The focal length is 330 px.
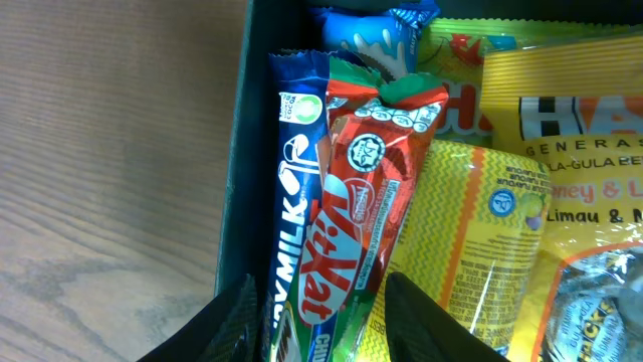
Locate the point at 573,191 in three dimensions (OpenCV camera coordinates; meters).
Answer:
(0.080, 0.004, 0.102)

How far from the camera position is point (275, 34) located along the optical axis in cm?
11.6

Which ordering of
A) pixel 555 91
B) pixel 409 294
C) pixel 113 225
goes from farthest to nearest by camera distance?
pixel 113 225 → pixel 555 91 → pixel 409 294

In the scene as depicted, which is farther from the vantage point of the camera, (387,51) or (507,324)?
(387,51)

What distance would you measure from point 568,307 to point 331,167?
3.64 inches

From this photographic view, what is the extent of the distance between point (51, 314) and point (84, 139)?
12.8cm

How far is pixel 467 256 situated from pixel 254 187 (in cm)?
7.3

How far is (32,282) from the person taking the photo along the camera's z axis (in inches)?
9.18

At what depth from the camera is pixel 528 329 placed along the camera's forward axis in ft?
0.361

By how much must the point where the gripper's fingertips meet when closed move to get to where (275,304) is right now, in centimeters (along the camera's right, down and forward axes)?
(-1.6, 1.2, 2.7)

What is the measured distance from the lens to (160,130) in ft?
0.663

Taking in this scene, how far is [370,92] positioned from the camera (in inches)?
3.65

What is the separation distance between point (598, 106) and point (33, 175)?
1.046 feet

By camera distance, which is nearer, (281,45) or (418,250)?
(418,250)

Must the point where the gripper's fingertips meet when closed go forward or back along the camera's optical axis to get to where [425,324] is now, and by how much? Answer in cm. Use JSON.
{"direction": "back", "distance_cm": 3.2}

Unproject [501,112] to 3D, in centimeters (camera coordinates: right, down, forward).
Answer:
(6.8, -2.5, 12.0)

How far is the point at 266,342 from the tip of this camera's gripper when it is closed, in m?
0.046

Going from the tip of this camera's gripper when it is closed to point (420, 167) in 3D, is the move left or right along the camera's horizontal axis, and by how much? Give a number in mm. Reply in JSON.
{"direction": "right", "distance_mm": 28}

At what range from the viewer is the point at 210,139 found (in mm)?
194

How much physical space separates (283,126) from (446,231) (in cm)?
6.2

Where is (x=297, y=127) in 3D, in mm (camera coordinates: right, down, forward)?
(-7, -18, 110)

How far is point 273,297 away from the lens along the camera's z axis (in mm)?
122

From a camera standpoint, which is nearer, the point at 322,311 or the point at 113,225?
the point at 322,311

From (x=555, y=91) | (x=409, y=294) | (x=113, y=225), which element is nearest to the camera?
(x=409, y=294)

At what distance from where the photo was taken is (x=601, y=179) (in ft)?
0.322

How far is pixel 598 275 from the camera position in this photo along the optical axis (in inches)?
4.12
